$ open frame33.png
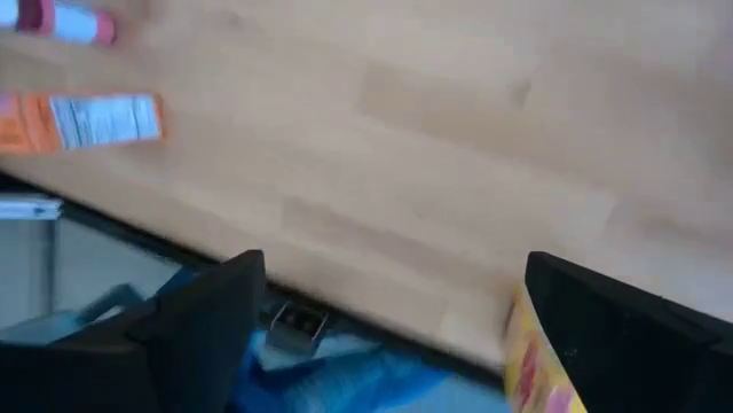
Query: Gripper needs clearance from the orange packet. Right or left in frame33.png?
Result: Right.
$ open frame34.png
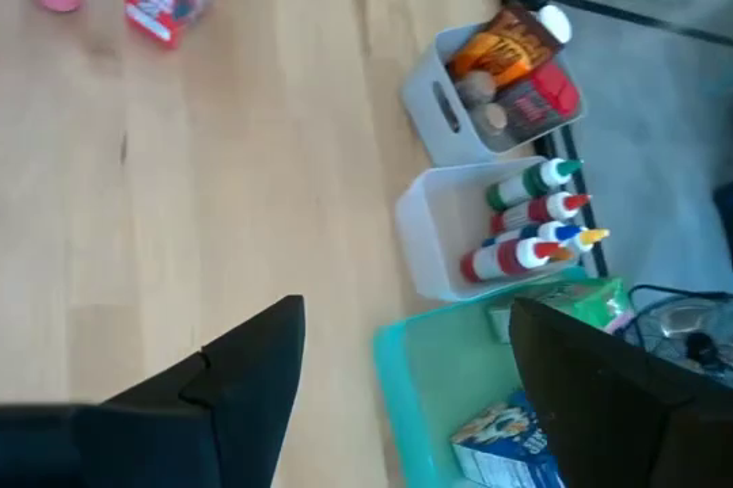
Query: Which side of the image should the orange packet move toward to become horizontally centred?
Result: Left.
